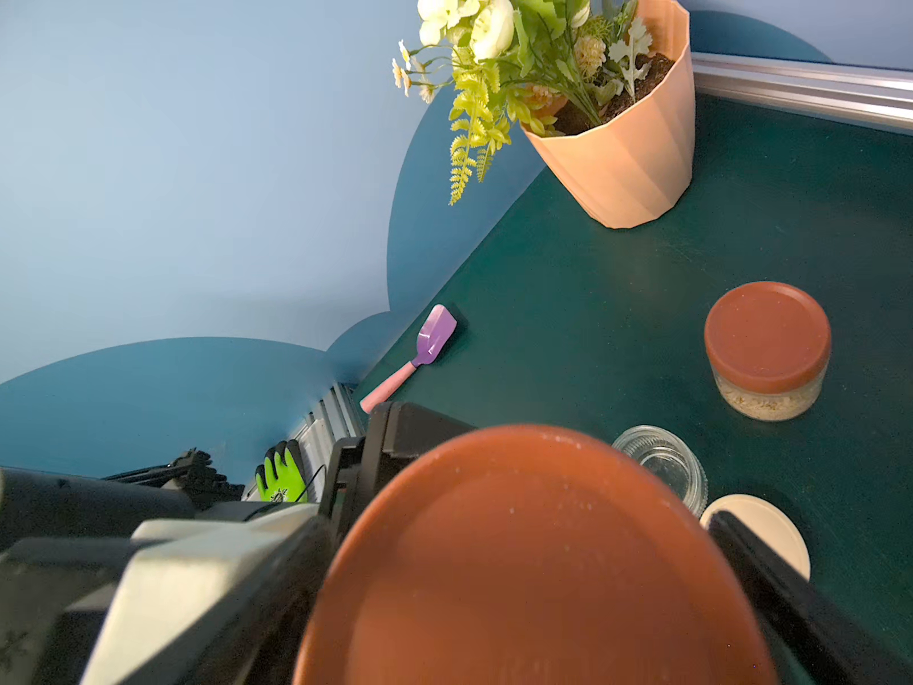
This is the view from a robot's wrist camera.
### Along the line the hand is pointing, how far ahead of the fingertips does the jar @ (767,326) lie, in meters?
about 0.200 meters

### how far is the jar @ (767,326) off the gripper centerline, left or right, in meters?
right 0.196 meters

